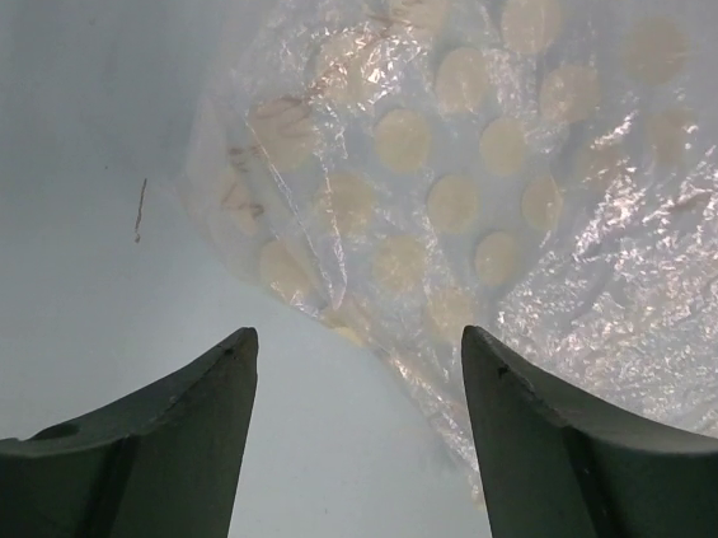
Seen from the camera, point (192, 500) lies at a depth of 9 centimeters.
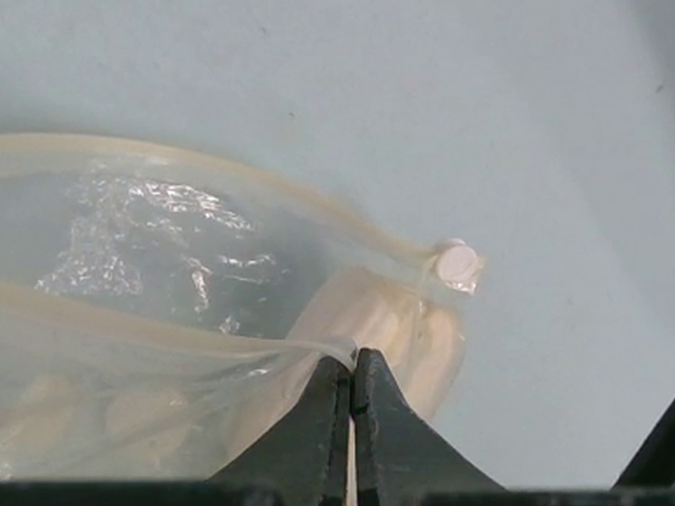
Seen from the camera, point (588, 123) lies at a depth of 36 centimeters.
